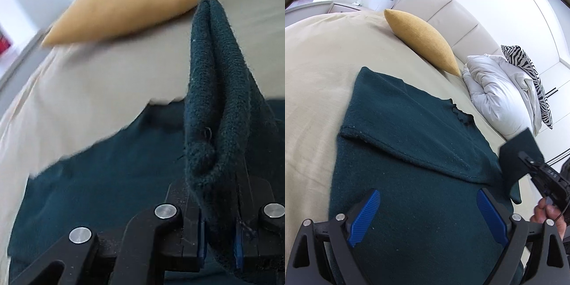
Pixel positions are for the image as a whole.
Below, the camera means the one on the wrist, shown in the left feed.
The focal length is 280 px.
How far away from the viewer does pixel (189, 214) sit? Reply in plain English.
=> From the lens, pixel (189, 214) is about 8.3 cm away.
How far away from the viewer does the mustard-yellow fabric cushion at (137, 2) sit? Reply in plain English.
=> From the lens, the mustard-yellow fabric cushion at (137, 2) is about 44.0 cm away.
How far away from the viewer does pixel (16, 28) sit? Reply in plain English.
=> From the lens, pixel (16, 28) is about 179.2 cm away.
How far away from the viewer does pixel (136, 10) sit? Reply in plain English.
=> From the lens, pixel (136, 10) is about 44.6 cm away.
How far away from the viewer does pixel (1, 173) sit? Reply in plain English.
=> From the lens, pixel (1, 173) is about 50.6 cm away.
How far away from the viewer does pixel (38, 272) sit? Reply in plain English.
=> From the lens, pixel (38, 272) is about 6.6 cm away.
